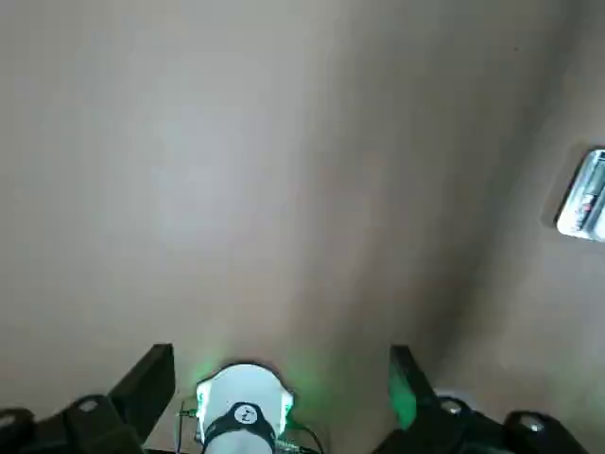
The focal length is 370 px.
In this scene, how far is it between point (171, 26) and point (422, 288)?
0.589m

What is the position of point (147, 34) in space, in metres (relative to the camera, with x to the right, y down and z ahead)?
(-0.219, -0.278, 0.510)

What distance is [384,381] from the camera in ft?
2.461

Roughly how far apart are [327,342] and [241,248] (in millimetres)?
253

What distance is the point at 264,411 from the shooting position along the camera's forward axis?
2.113 ft

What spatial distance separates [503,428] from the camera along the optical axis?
3.76 inches

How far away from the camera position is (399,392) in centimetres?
12.4

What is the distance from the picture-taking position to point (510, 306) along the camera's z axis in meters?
0.710

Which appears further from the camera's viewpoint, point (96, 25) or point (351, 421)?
point (351, 421)

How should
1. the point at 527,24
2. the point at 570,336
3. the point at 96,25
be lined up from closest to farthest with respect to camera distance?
the point at 96,25 < the point at 527,24 < the point at 570,336

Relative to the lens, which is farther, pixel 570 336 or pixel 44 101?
pixel 570 336

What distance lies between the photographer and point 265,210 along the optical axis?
609 mm

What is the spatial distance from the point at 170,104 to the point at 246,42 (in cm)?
14.4

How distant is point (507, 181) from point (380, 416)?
540mm

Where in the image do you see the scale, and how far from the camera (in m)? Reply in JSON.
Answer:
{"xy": [584, 194], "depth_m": 0.619}

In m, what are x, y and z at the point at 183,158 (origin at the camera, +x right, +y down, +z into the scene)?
(-0.188, -0.115, 0.571)

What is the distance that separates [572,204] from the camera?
2.050ft

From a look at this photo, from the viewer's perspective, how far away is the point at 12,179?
563 millimetres
